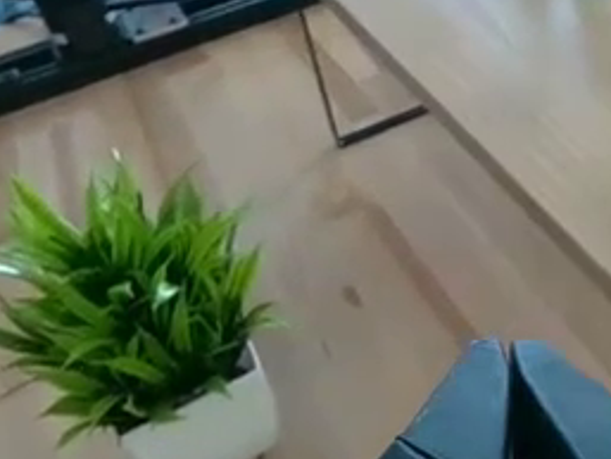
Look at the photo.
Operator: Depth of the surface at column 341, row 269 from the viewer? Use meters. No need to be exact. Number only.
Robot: 0.48
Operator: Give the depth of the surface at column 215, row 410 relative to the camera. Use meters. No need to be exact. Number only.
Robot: 0.35
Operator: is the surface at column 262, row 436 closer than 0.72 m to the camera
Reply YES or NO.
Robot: YES
